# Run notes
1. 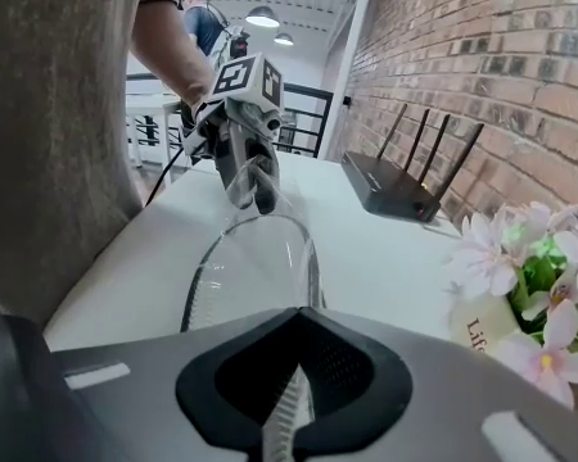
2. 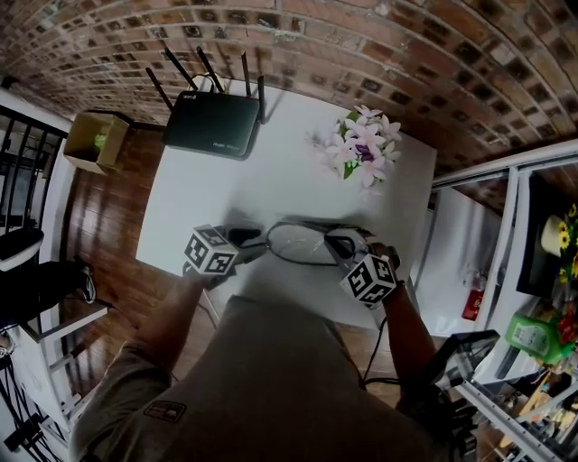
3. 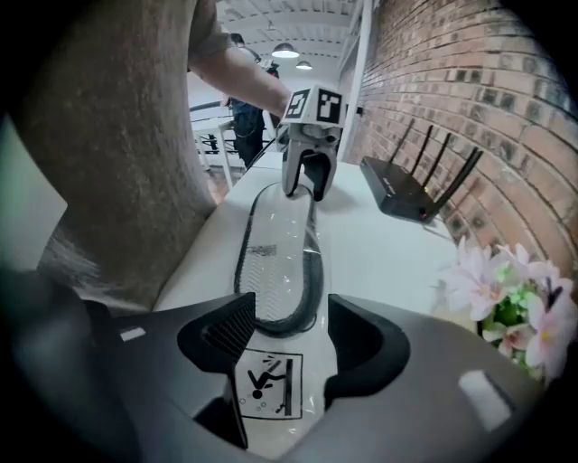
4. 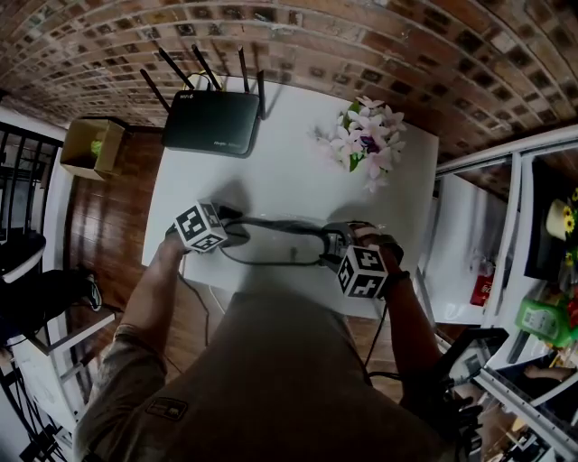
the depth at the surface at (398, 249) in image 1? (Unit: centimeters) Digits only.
27.9

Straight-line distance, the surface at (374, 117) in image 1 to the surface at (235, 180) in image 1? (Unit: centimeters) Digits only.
109.4

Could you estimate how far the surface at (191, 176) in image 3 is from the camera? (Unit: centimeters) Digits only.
19.9

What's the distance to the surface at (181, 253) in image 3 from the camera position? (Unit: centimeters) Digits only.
19.5

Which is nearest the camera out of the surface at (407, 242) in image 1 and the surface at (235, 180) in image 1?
surface at (235, 180) in image 1

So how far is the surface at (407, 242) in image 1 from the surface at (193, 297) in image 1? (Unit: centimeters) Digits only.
32.1

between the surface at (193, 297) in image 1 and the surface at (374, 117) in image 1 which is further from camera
surface at (374, 117) in image 1

